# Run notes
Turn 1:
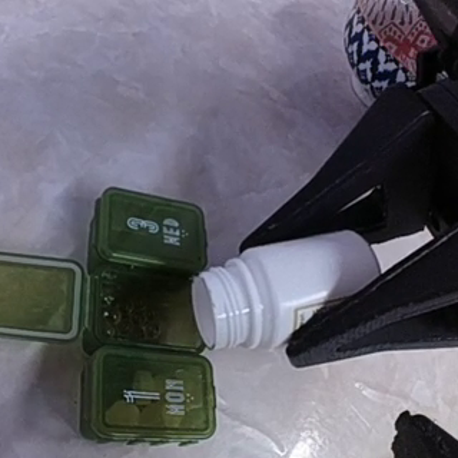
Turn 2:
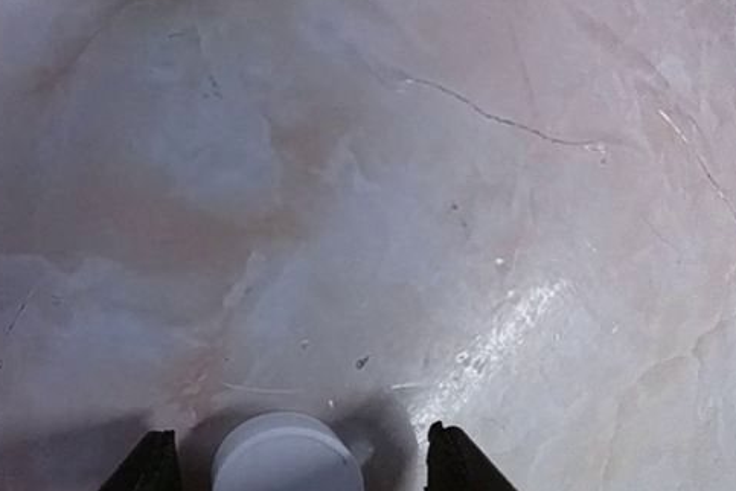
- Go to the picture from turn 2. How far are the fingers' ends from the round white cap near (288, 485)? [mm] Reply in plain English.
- The round white cap near (288, 485) is located 12 mm from the end effector's fingertips.
